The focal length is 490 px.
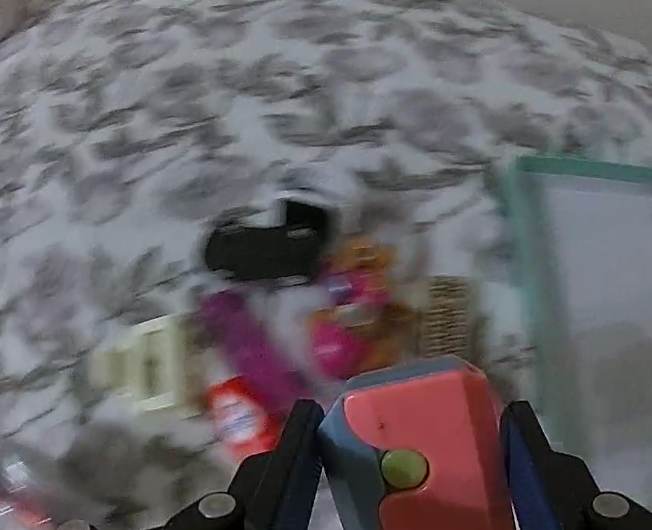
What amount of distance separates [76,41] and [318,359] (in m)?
0.438

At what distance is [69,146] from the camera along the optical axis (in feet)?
1.195

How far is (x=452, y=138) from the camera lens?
34.7cm

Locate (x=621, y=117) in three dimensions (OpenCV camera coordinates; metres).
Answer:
(0.251, -0.134, 0.359)

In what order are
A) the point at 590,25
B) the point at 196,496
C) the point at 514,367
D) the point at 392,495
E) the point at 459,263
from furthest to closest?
the point at 590,25 → the point at 459,263 → the point at 514,367 → the point at 196,496 → the point at 392,495

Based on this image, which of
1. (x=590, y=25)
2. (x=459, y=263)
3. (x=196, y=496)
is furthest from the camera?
(x=590, y=25)

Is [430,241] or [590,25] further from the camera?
[590,25]

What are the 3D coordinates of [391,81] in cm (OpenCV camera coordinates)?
(5.0, -15.0, 37.8)

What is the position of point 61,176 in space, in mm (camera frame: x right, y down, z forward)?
(-214, -71, 350)

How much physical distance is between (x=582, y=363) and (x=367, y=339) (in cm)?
13.3

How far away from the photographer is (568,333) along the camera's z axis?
0.272 metres

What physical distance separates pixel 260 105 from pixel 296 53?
6.9 centimetres

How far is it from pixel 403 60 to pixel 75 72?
0.314m

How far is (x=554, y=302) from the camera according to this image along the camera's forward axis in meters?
0.282

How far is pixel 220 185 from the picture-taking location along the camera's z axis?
336mm

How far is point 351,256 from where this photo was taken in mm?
284

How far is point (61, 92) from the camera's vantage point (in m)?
0.400

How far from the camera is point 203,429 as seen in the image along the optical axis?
259 millimetres

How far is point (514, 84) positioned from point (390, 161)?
0.467 ft

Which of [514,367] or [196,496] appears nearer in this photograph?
[196,496]

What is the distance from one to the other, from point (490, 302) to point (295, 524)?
23.1 cm

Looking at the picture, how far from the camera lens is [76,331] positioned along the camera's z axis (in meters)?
0.290
